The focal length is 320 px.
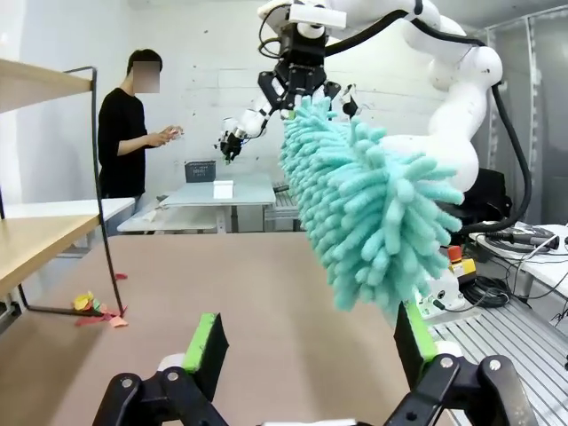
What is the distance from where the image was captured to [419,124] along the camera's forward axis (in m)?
3.35

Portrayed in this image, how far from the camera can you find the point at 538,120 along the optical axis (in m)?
2.17

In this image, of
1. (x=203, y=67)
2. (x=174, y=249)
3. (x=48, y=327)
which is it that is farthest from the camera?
(x=203, y=67)

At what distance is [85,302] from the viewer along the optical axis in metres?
0.45

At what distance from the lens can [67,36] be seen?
1.52 meters

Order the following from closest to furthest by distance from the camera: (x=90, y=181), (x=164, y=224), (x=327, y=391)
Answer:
(x=327, y=391) → (x=164, y=224) → (x=90, y=181)

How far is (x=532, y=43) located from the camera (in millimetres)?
2018

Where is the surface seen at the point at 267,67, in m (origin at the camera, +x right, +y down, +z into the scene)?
(-0.233, -1.655, 2.978)

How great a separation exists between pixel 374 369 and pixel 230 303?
247mm

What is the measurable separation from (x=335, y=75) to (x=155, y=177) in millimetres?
2161

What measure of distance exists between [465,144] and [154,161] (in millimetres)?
3103

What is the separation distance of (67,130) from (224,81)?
5.565 ft

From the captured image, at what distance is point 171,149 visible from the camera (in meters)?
3.06

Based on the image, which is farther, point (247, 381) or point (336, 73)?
point (336, 73)

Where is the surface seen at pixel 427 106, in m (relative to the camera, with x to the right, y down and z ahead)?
(1.593, -1.425, 3.314)

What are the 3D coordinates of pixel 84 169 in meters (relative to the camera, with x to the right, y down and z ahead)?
(-1.510, -0.443, 1.992)

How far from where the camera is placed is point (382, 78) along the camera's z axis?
10.379ft

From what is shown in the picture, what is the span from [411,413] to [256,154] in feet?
10.54

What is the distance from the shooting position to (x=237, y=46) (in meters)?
2.87

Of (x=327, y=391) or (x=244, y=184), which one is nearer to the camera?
(x=327, y=391)

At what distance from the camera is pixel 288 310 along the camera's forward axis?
1.542ft

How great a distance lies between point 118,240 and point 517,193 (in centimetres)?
329.8

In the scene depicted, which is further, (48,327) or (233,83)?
(233,83)
